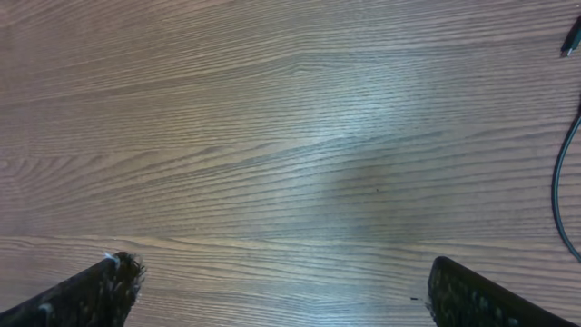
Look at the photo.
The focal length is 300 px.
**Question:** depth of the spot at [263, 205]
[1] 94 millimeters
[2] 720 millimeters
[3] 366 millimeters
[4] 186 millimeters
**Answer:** 3

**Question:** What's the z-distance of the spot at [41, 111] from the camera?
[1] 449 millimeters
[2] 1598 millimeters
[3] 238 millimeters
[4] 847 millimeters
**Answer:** 1

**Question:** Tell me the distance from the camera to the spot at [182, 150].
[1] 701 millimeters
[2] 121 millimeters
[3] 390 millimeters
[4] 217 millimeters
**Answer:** 3

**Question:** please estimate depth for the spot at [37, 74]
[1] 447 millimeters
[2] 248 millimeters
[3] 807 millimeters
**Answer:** 1

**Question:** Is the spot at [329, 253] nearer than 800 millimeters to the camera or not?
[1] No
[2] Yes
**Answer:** 2

